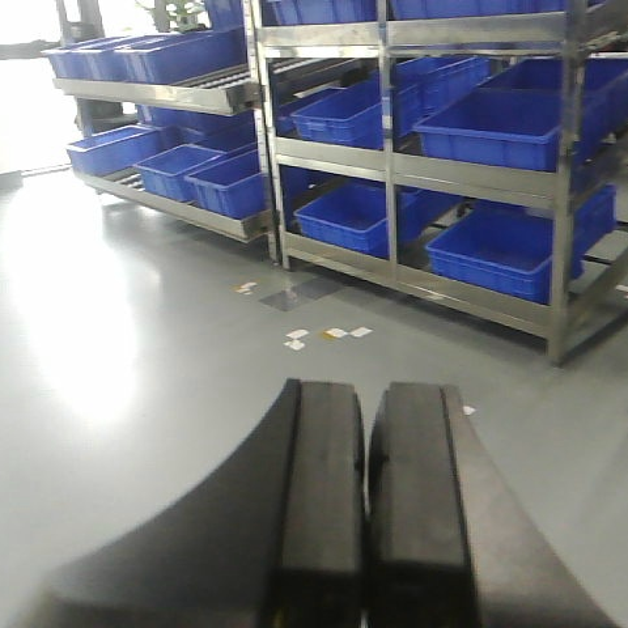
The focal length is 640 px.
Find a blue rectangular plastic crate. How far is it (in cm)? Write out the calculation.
Location: (160, 182)
Endpoints: (146, 188), (225, 157)
Apparent size = √((225 - 146)² + (188 - 157)²) = 85 px
True size ≈ 43.1 cm
Distance from the camera = focal length × true size / apparent size = 640 × 43.1 / 85 = 324.5 cm
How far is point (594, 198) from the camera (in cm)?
216.8
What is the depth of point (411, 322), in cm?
220.8
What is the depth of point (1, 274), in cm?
283.9
